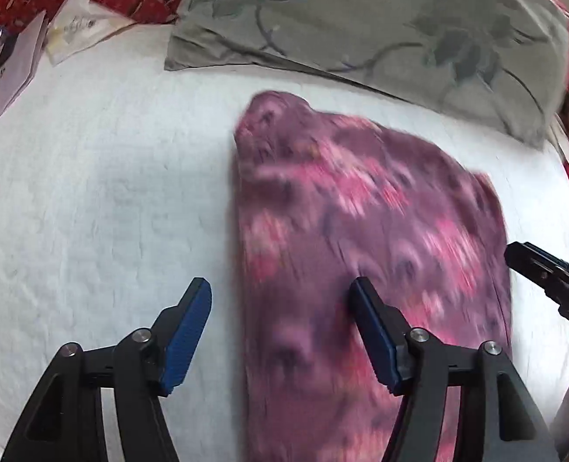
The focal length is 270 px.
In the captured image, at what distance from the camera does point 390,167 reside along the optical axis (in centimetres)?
16.5

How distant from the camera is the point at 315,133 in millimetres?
157

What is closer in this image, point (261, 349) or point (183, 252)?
point (261, 349)

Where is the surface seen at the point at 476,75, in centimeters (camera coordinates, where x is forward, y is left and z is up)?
(23.2, -24.8, 19.4)

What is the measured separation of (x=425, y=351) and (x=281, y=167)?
115 mm

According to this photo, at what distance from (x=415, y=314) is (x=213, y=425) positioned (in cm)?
13.3

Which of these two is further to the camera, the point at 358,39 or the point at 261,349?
the point at 358,39

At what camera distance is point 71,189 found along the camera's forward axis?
0.16m

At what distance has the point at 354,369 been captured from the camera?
112 mm

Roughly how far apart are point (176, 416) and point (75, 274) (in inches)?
4.45

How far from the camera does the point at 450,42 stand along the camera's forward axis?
0.675 feet

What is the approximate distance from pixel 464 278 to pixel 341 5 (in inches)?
10.67

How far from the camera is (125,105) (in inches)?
7.98

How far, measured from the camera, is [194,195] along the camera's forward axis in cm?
17.6

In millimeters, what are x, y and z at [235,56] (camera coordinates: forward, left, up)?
(234, 52, 182)

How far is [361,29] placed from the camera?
21.0 cm

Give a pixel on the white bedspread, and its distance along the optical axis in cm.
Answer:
[75,210], 15.6 cm

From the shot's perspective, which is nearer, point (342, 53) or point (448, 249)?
point (448, 249)
